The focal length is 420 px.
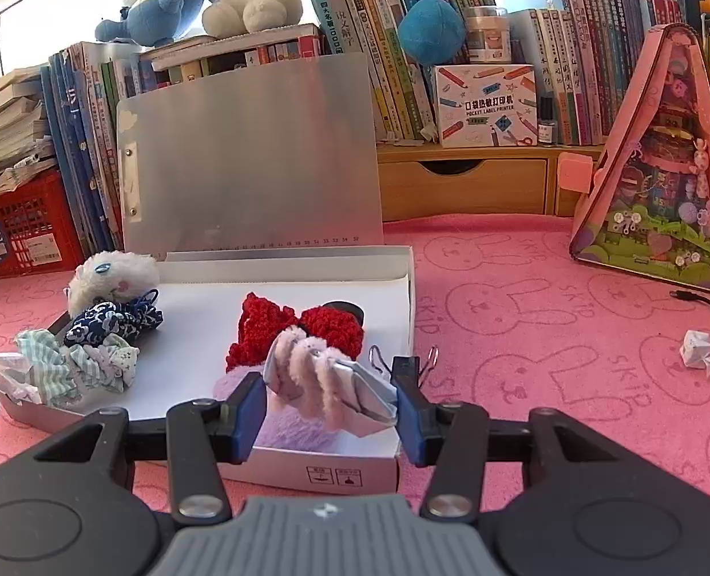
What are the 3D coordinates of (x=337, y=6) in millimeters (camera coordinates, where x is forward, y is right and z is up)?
(435, -15, 342)

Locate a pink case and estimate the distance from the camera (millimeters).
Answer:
[664, 175], 314 millimeters

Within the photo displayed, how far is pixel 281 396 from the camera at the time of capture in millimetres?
140

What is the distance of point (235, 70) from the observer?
42.6cm

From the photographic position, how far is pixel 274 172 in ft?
1.477

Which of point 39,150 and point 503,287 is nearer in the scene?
point 503,287

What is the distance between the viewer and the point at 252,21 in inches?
16.50

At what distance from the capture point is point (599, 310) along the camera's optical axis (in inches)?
12.63

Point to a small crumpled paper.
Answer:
(698, 350)

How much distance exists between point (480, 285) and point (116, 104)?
48.2 centimetres

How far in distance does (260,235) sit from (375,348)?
0.227 m

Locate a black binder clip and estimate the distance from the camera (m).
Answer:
[432,358], 0.296 m

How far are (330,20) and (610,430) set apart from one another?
48.6 centimetres

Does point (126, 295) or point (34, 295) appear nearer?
point (126, 295)

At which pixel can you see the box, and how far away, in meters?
(332, 467), 0.187 meters

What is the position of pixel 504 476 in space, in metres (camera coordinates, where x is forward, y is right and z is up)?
(0.203, 0.081, -0.100)

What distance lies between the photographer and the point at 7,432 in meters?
0.234

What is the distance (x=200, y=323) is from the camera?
350mm

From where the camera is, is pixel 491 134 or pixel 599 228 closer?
pixel 599 228

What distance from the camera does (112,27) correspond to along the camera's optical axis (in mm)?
415
